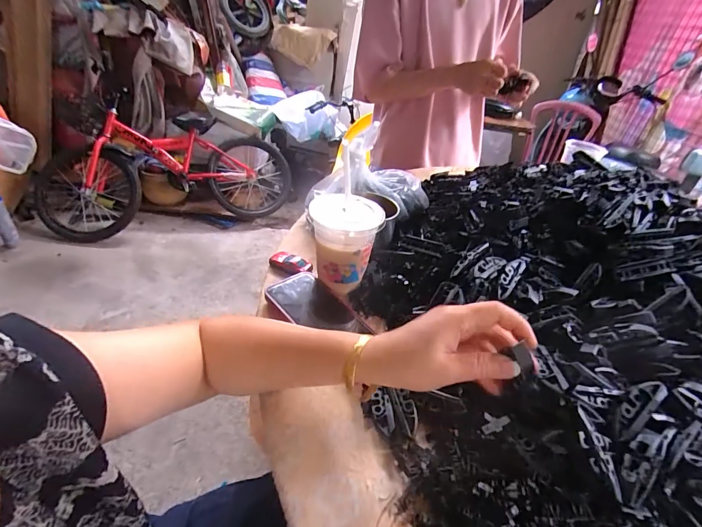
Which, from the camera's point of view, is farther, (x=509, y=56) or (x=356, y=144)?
(x=509, y=56)

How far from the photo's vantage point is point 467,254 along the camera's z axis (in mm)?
461

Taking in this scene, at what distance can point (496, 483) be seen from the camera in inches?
11.24

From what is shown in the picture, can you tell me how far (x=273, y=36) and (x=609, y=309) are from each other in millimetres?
2229

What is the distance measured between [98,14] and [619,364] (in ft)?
7.053

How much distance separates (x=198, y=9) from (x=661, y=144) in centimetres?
274.5

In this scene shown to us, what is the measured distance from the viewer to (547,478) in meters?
0.280

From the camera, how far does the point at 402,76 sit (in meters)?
0.858

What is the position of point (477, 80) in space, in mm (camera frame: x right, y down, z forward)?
(275, -397, 760)

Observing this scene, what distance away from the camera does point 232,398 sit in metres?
1.142

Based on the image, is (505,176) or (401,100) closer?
(505,176)

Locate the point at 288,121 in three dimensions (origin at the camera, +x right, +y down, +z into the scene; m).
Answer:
(-0.376, -0.861, 2.125)

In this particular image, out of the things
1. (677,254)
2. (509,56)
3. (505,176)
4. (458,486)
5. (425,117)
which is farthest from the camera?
(509,56)

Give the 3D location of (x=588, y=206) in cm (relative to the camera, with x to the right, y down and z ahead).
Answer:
(33.4, -8.0, 49.2)

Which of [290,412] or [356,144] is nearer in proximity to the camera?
[290,412]

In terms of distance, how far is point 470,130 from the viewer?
0.912m

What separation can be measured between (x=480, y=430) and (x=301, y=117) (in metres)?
2.097

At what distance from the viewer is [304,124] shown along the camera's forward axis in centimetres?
213.0

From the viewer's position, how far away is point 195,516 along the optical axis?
453mm

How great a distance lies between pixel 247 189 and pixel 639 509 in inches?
77.92

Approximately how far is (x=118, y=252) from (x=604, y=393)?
181.4 cm

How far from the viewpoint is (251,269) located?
1688 mm

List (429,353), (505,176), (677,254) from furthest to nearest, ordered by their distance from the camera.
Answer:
(505,176), (677,254), (429,353)
